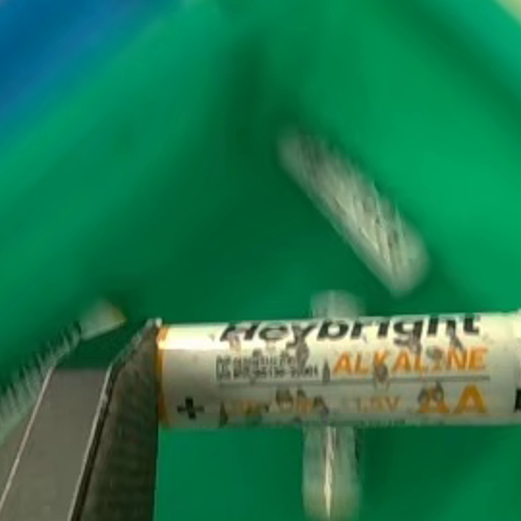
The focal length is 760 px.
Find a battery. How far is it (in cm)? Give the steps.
Location: (346, 369)
Edges: (348, 319), (352, 425)
Size in pixels = √((352 - 348)² + (425 - 319)²) = 106 px
True size ≈ 1.3 cm
Distance from the camera = focal length × true size / size in pixels = 760 × 1.3 / 106 = 9.3 cm
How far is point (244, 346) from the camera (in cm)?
9.5
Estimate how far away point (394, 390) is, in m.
0.093
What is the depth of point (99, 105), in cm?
13.7
